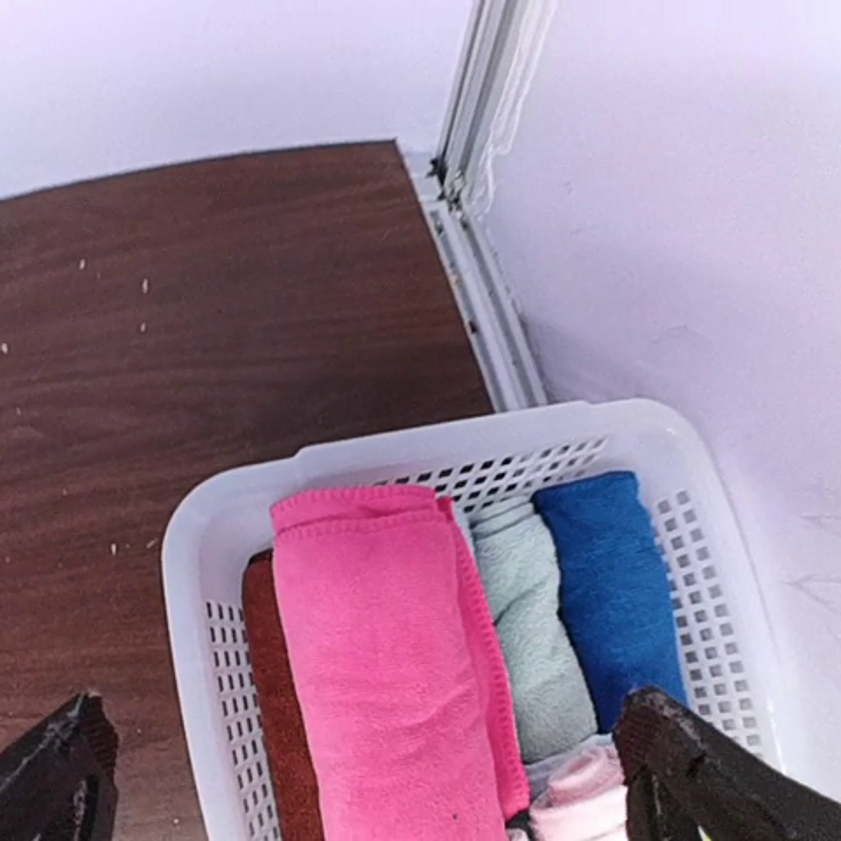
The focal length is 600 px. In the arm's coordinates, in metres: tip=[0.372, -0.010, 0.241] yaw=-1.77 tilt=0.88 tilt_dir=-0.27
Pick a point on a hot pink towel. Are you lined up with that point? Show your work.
Hot pink towel: at (398, 673)
Where the gripper would land, going straight down: (341, 713)
Error right in the picture ≈ 0.020 m
Error up in the picture ≈ 0.014 m
Picture right, in the arm's axes = (cos(yaw), sin(yaw)) = (cos(-1.77), sin(-1.77)) = (-0.198, -0.980)
Picture up, in the arm's axes = (-sin(yaw), cos(yaw)) = (0.980, -0.198)
Move = error right × picture right + error up × picture up = 0.020 × (-0.198, -0.980) + 0.014 × (0.980, -0.198) = (0.010, -0.022) m
Target = tip + move = (0.372, -0.010) + (0.010, -0.022) = (0.382, -0.032) m
Length of the move = √(0.010² + (-0.022)²) = 0.024 m
Lined up (within 0.02 m)? 0.024 ≥ 0.02, so no
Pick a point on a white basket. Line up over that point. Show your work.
White basket: at (484, 459)
Where the gripper would land, going straight down: (341, 713)
Error right in the picture ≈ 0.066 m
Error up in the picture ≈ 0.108 m
Picture right, in the arm's axes = (cos(yaw), sin(yaw)) = (cos(-1.77), sin(-1.77)) = (-0.198, -0.980)
Picture up, in the arm's axes = (-sin(yaw), cos(yaw)) = (0.980, -0.198)
Move = error right × picture right + error up × picture up = 0.066 × (-0.198, -0.980) + 0.108 × (0.980, -0.198) = (0.093, -0.086) m
Target = tip + move = (0.372, -0.010) + (0.093, -0.086) = (0.465, -0.096) m
Length of the move = √(0.093² + (-0.086)²) = 0.127 m
Lined up before moving (within 0.02 m)? 0.127 ≥ 0.02, so no
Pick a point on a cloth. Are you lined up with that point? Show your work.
Cloth: at (282, 722)
Where the gripper would land, going straight down: (341, 713)
Error right in the picture ≈ -0.023 m
Error up in the picture ≈ -0.007 m
Picture right, in the arm's axes = (cos(yaw), sin(yaw)) = (cos(-1.77), sin(-1.77)) = (-0.198, -0.980)
Picture up, in the arm's axes = (-sin(yaw), cos(yaw)) = (0.980, -0.198)
Move = error right × picture right + error up × picture up = -0.023 × (-0.198, -0.980) + (-0.007) × (0.980, -0.198) = (-0.002, 0.024) m
Target = tip + move = (0.372, -0.010) + (-0.002, 0.024) = (0.370, 0.014) m
Length of the move = √((-0.002)² + 0.024²) = 0.024 m
Lined up (within 0.02 m)? 0.024 ≥ 0.02, so no
